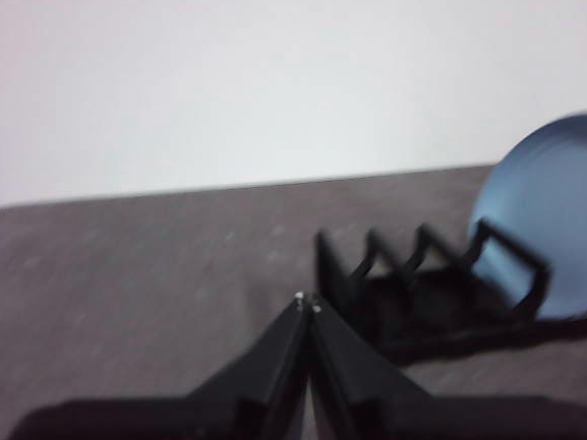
**Question:** Need to know the nearer one: the spot at (505, 88) or the spot at (368, 292). Answer in a sentence.
**Answer:** The spot at (368, 292) is the nearer one.

**Question:** Does the camera see the spot at (235, 384) from a shorter distance than the spot at (81, 243)? Yes or no?
**Answer:** Yes.

**Question:** Please give distance of the spot at (235, 384) from the spot at (103, 118). Answer in a sentence.
**Answer:** It's about 28.5 inches.

**Question:** Tell me the distance between the camera and the spot at (358, 231). Answer in a sentence.
**Answer:** It's 24.3 inches away.

**Question:** Give me the range from the camera to the spot at (272, 213). Answer in a sentence.
**Answer:** It's roughly 26.7 inches from the lens.

**Question:** please estimate depth for the spot at (103, 118)
Tell me briefly.
**Answer:** Maybe 28.5 inches.

**Question:** How far is the spot at (505, 88) to the spot at (358, 231)? Answer in a sentence.
**Answer:** It comes to 16.8 inches.

